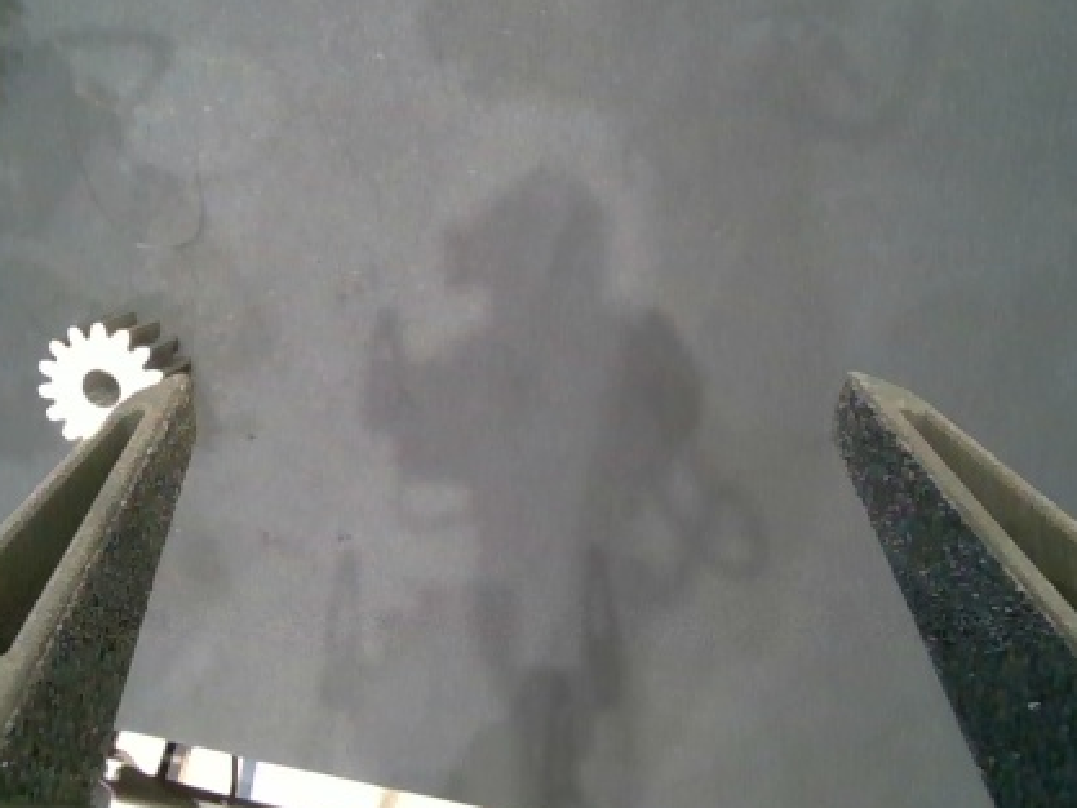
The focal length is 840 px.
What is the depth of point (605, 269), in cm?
32.1
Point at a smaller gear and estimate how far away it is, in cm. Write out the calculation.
Location: (107, 362)
Opposite edges: (49, 405), (159, 324)
Apparent size = √((159 - 49)² + (405 - 324)²) = 137 px
True size ≈ 5.2 cm
Depth = focal length × true size / apparent size = 840 × 5.2 / 137 = 31.9 cm
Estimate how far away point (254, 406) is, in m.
0.35
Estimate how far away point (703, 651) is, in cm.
36.0
